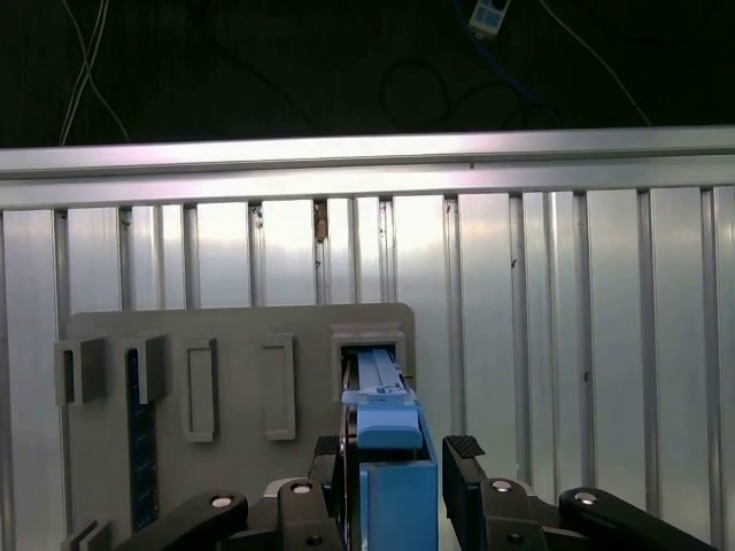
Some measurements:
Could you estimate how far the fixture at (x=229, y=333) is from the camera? About 26.8 cm from the camera.
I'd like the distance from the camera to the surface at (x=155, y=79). Approximately 110.6 cm.
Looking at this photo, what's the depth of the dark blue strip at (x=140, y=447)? It's about 25.1 cm away.
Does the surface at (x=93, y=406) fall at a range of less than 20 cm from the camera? No
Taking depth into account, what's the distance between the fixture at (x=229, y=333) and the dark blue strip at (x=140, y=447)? Looks like 7.8 cm.
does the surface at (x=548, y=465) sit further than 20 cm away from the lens Yes
